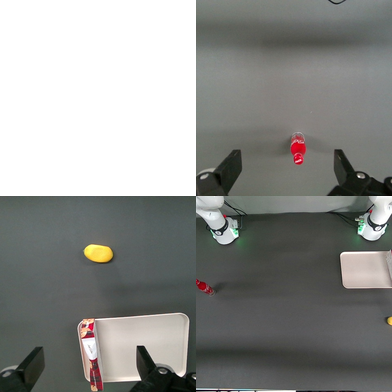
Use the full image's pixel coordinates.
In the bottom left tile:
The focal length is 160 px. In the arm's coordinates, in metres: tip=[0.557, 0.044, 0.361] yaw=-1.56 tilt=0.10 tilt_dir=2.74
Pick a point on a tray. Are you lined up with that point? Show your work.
Tray: pixel (142, 332)
Spot straight below the gripper: (100, 284)
Offset right in the image ~ 0.144 m
Offset up in the image ~ -0.173 m
Image right, in the arm's axes = (cos(yaw), sin(yaw)) = (cos(-1.56), sin(-1.56)) = (0.011, -1.000)
Image up, in the arm's axes = (-sin(yaw), cos(yaw)) = (1.000, 0.011)
Move = offset right * image right + offset up * image up = 0.144 * (0.011, -1.000) + (-0.173) * (1.000, 0.011) = (-0.171, -0.146) m
Goal = tip + move = (0.557, 0.044) + (-0.171, -0.146) = (0.386, -0.102) m
Length of the move = sqrt((-0.171)**2 + (-0.146)**2) = 0.225 m
Lined up (within 0.02 m)? 0.225 >= 0.02, so no
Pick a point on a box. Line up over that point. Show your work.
Box: pixel (91, 355)
Spot straight below the gripper: (100, 284)
Offset right in the image ~ -0.026 m
Offset up in the image ~ -0.199 m
Image right, in the arm's axes = (cos(yaw), sin(yaw)) = (cos(-1.56), sin(-1.56)) = (0.011, -1.000)
Image up, in the arm's axes = (-sin(yaw), cos(yaw)) = (1.000, 0.011)
Move = offset right * image right + offset up * image up = -0.026 * (0.011, -1.000) + (-0.199) * (1.000, 0.011) = (-0.199, 0.024) m
Goal = tip + move = (0.557, 0.044) + (-0.199, 0.024) = (0.358, 0.068) m
Length of the move = sqrt((-0.199)**2 + 0.024**2) = 0.200 m
Already lined up (within 0.02 m)? 0.200 >= 0.02, so no
